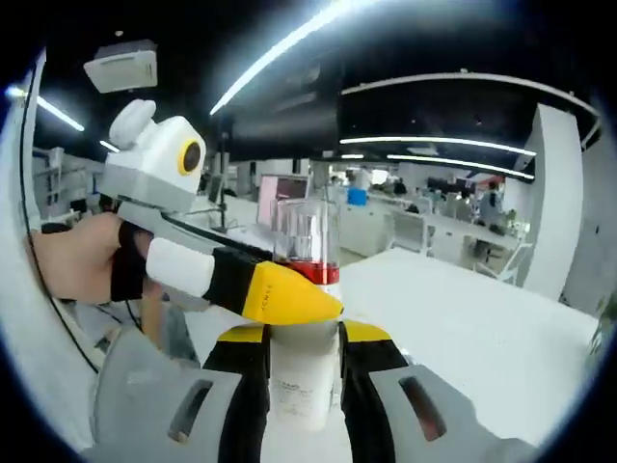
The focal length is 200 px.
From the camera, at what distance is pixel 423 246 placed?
69.30 inches

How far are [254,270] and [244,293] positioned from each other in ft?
0.038

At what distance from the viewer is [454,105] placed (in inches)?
87.92

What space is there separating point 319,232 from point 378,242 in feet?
8.755

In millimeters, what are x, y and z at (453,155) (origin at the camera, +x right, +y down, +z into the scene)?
(3695, -1923, 3830)

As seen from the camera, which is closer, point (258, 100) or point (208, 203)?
point (258, 100)

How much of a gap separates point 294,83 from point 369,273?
79.4 centimetres

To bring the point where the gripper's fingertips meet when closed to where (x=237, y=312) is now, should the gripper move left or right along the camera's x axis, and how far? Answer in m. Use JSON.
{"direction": "left", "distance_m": 0.041}

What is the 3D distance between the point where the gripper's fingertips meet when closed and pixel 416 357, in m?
0.422

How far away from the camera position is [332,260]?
0.110 meters

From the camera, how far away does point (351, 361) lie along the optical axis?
6.8cm

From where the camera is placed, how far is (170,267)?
75mm

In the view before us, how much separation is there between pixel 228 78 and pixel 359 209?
275.6cm

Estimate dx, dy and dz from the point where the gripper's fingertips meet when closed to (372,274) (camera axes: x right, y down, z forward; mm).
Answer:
(274, 120, 692)

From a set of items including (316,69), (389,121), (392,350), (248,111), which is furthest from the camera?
(389,121)

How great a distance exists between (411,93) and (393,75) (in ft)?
2.137

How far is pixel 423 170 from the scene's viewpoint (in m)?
4.452

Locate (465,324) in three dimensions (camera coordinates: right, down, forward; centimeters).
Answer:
(49.8, 28.5, 44.2)

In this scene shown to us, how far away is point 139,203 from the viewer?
0.089 meters

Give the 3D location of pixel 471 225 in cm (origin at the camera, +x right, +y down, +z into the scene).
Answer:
(251.8, -11.8, 232.7)

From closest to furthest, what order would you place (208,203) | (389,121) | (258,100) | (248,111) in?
(258,100)
(248,111)
(208,203)
(389,121)

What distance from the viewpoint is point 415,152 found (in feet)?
14.348

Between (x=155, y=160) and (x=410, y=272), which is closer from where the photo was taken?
(x=155, y=160)

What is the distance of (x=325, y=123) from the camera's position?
0.488 meters

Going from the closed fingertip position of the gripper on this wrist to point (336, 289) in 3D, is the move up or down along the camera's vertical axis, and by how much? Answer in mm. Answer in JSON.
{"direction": "up", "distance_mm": 24}

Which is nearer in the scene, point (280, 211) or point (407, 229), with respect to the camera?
point (280, 211)

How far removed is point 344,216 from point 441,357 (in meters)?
2.809
